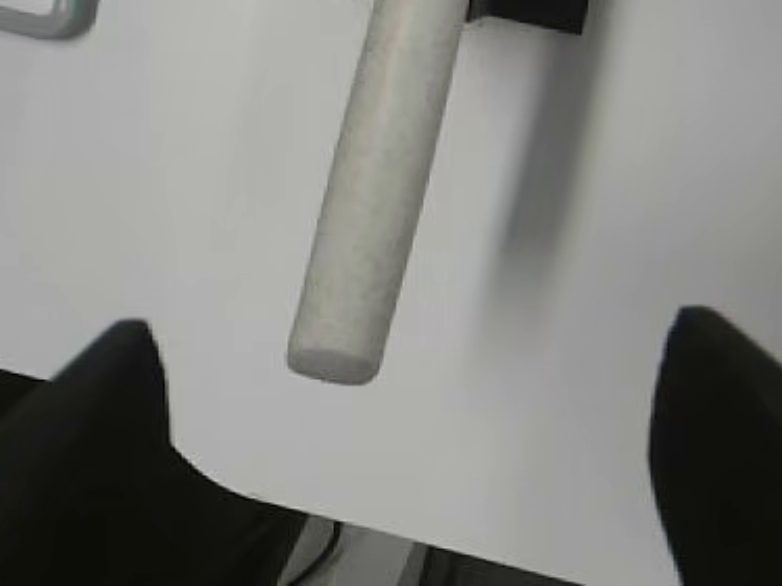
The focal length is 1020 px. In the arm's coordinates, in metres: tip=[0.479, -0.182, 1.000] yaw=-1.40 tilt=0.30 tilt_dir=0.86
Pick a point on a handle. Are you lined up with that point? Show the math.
Handle: pixel (403, 82)
Going straight down, the gripper lands at: (528, 130)
Offset right in the picture ≈ -0.014 m
Offset up in the picture ≈ 0.030 m
Picture right, in the arm's axes = (cos(yaw), sin(yaw)) = (cos(-1.40), sin(-1.40)) = (0.170, -0.985)
Picture up, in the arm's axes = (-sin(yaw), cos(yaw)) = (0.985, 0.170)
Move = offset right · picture right + offset up · picture up = -0.014 · (0.170, -0.985) + 0.030 · (0.985, 0.170) = (0.027, 0.019) m
Target = tip + move = (0.479, -0.182) + (0.027, 0.019) = (0.506, -0.163) m
Distance to move = √(0.027² + 0.019²) = 0.033 m
Lined up (within 0.02 m)? 0.033 ≥ 0.02, so no
